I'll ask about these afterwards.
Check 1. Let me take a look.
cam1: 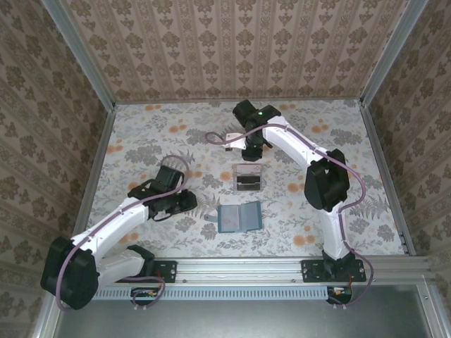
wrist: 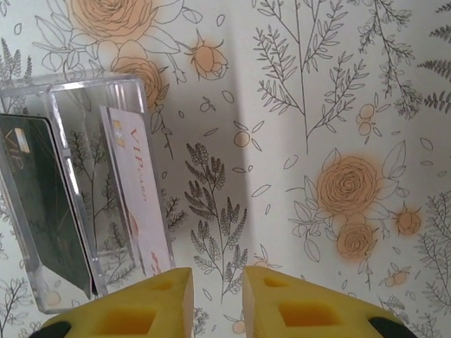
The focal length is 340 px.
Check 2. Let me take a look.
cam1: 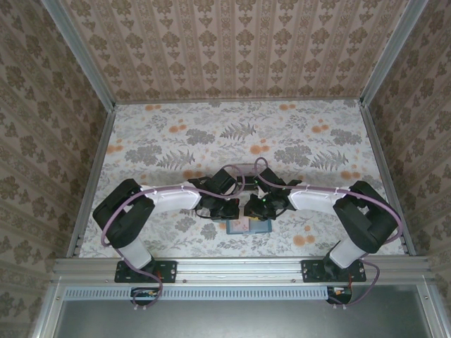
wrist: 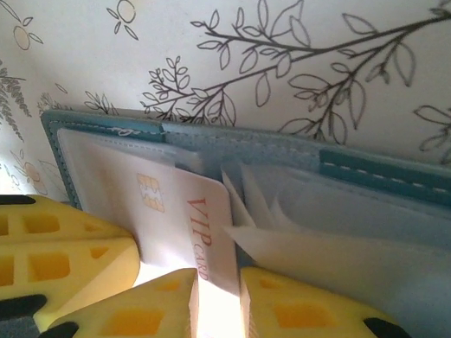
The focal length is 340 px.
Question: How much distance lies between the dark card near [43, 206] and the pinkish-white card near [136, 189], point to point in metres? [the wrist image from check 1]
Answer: 0.049 metres

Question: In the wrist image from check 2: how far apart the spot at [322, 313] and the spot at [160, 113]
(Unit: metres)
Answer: 0.061 metres

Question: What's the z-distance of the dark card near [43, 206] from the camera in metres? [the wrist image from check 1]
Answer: 0.153 metres

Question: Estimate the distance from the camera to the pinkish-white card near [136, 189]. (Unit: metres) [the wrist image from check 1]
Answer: 0.141 metres

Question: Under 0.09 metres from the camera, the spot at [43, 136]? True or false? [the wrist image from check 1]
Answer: False

